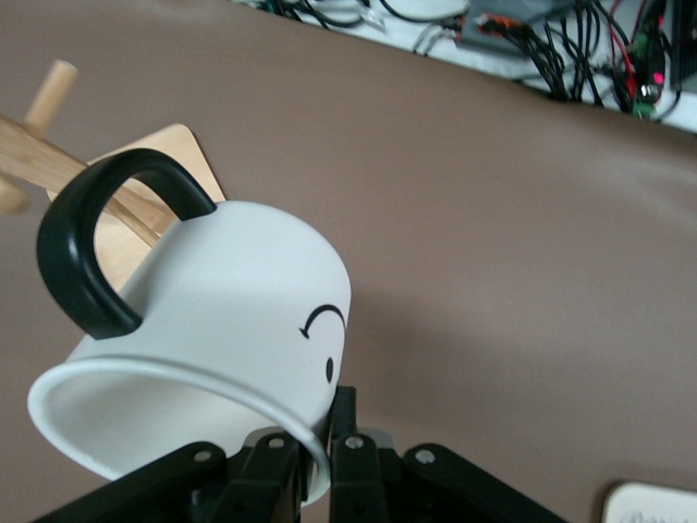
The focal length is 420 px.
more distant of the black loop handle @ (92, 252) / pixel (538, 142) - pixel (538, 142)
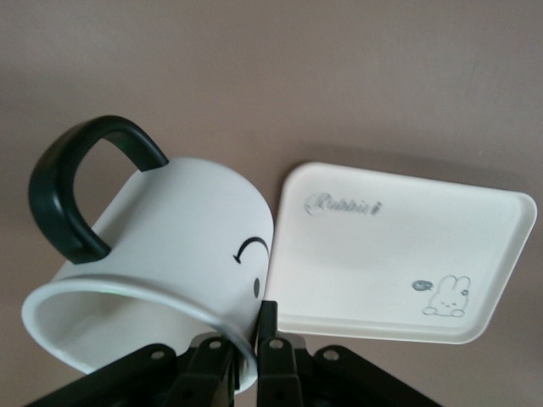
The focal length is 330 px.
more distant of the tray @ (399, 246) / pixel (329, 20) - the tray @ (399, 246)
